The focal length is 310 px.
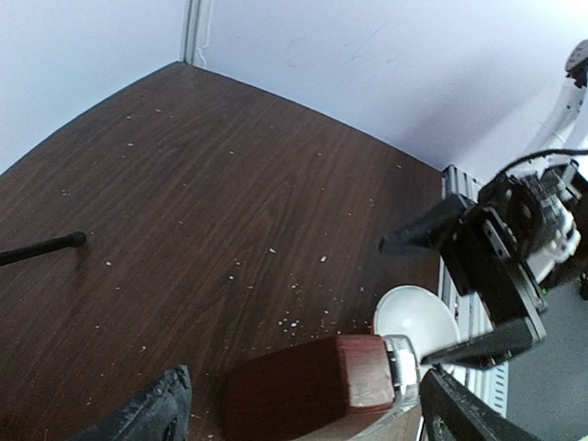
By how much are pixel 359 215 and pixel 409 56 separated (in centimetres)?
37.3

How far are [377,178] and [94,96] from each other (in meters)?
0.575

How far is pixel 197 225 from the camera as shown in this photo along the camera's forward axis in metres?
0.386

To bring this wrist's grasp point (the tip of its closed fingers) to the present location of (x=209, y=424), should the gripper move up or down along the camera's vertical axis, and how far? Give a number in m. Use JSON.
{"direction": "down", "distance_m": 0.135}

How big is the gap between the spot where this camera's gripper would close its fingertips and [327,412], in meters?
0.045

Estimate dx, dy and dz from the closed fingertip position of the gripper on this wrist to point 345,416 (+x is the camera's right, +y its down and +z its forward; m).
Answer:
(0.018, 0.028, 0.021)

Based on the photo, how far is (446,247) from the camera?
0.251 metres

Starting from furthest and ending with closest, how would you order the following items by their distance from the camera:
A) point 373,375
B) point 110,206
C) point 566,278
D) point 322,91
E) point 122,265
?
point 322,91 → point 110,206 → point 122,265 → point 566,278 → point 373,375

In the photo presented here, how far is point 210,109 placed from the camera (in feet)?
1.816

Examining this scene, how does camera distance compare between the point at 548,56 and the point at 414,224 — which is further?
the point at 548,56

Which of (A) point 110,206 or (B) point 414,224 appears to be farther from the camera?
(A) point 110,206

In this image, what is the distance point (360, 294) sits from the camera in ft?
1.277

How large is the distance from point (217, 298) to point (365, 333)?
0.591 feet

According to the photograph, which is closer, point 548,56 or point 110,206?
point 110,206

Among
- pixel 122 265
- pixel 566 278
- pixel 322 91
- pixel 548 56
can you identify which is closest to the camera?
pixel 566 278

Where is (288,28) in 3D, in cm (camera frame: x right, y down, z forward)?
(-3.1, -45.0, 59.1)

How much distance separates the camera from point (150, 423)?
0.214ft

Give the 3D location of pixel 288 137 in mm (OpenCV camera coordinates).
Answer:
(-26, -172, 560)

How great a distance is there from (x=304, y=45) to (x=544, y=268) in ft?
2.102

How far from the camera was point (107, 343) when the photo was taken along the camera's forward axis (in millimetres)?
263

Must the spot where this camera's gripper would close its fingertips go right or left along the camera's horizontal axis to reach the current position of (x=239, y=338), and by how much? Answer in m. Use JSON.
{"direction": "left", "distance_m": 0.069}

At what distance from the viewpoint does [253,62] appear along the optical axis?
0.675 m

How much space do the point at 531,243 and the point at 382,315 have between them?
0.195 m

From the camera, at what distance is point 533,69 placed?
1.506 ft

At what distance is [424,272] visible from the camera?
1.453ft

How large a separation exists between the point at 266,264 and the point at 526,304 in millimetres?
289

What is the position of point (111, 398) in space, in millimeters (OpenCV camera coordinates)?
(-186, 165, 231)
